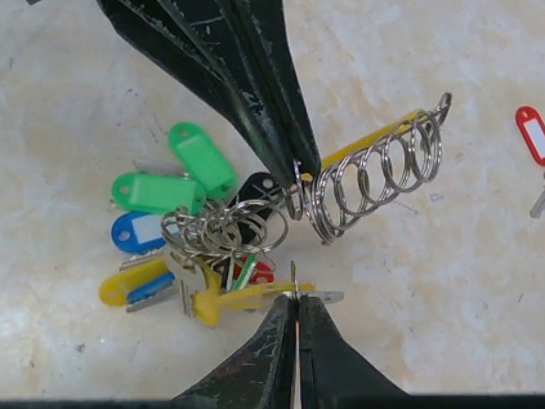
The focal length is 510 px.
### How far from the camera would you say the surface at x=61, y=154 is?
27.0 centimeters

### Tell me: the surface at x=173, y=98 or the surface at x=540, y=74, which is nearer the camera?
The surface at x=173, y=98

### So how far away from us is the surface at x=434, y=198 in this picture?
32.9 centimeters

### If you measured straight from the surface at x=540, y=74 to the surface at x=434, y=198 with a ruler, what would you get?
15.6 centimeters

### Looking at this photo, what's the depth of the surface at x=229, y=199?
28.9 centimeters

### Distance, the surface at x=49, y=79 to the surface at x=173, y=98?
6.4 centimeters

